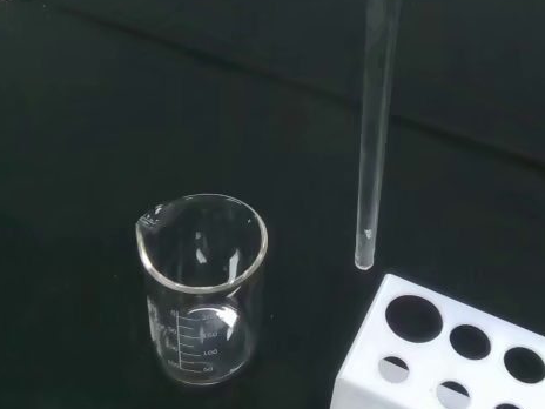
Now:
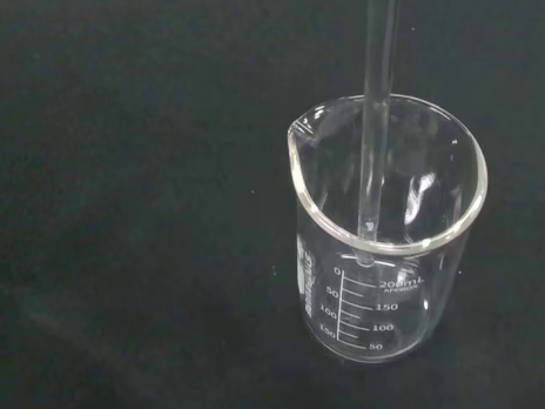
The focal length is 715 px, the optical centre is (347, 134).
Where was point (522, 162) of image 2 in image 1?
[316, 234]
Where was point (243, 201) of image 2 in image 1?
[109, 283]
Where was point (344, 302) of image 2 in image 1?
[181, 336]
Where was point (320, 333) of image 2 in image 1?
[168, 367]
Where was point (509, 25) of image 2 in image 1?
[307, 135]
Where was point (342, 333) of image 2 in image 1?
[183, 362]
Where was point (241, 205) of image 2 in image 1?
[107, 285]
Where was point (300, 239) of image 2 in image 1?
[148, 297]
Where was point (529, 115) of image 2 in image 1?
[321, 200]
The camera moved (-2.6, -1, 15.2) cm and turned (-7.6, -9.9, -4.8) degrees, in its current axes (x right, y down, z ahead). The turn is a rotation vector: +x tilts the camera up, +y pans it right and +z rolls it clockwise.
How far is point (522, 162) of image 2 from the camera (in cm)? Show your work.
Same point in image 1: (316, 234)
Lens distortion: small
Corrected for the turn = (316, 234) rotated by (7.6, 9.9, 4.8) degrees = (436, 141)
Shift in x = 436 - 522 = -86 px
Pixels from centre = 436 - 347 = 89 px
Depth = (focal length * move right - pixels from centre * move ahead) / shift = (715 * (-2.6) - 89 * 15.2) / (-86) = (-1859 - 1352.8) / (-86) = -3211.8 / (-86) = 37.3 cm
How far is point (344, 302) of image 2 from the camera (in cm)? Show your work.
Same point in image 1: (181, 336)
Lens distortion: small
Corrected for the turn = (181, 336) rotated by (7.6, 9.9, 4.8) degrees = (299, 224)
Shift in y = 224 - 302 = -78 px
Pixels from centre = 224 - 134 = 90 px
Depth = (focal length * move down - pixels from centre * move ahead) / shift = (715 * (-1) - 90 * 15.2) / (-78) = (-715 - 1368) / (-78) = -2083 / (-78) = 26.7 cm
